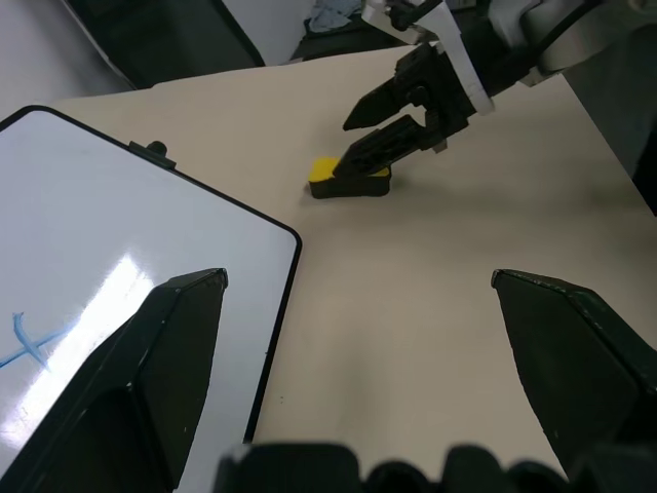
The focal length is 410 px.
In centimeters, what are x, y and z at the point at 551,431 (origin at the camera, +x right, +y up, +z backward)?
(4.3, -3.6, -7.8)

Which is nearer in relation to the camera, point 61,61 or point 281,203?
point 281,203

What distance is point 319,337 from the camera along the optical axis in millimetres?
244

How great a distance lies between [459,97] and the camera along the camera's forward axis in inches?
10.48

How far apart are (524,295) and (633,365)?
3.0cm

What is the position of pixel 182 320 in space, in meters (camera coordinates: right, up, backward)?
(-0.026, -0.013, -0.073)

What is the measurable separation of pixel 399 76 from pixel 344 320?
0.18 meters

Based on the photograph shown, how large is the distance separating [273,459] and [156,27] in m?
1.00

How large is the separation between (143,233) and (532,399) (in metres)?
0.22

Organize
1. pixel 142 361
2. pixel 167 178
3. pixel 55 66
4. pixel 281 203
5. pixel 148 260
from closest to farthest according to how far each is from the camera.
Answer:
pixel 142 361 → pixel 148 260 → pixel 167 178 → pixel 281 203 → pixel 55 66

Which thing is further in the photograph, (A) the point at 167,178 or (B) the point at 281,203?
(B) the point at 281,203

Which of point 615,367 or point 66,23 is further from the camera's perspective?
point 66,23

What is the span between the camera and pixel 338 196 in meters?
0.33

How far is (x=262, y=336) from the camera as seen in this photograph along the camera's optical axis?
23.6 centimetres

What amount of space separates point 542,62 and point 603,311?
23.3 cm

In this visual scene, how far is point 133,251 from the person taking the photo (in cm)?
22.9

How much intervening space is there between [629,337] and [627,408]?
0.46 inches

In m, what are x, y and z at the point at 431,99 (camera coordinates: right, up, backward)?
(0.070, 0.102, -0.275)

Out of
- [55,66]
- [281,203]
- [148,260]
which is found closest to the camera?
[148,260]

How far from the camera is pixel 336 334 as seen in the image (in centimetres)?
24.5

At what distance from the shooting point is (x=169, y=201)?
262mm

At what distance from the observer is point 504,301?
3.92 inches

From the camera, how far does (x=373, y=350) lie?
233 mm
